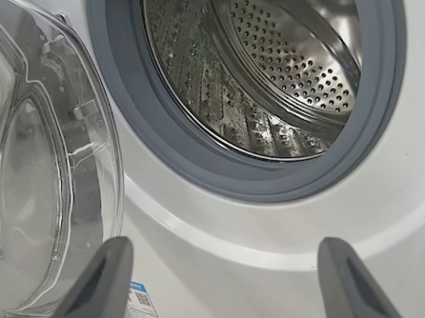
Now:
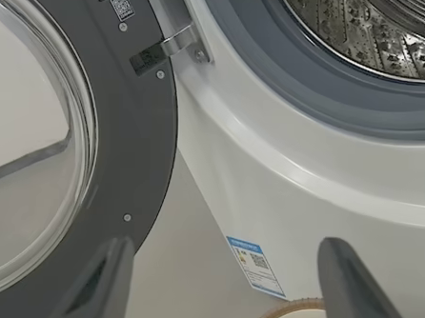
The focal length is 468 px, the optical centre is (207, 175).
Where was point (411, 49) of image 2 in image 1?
[273, 129]
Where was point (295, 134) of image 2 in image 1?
[175, 191]
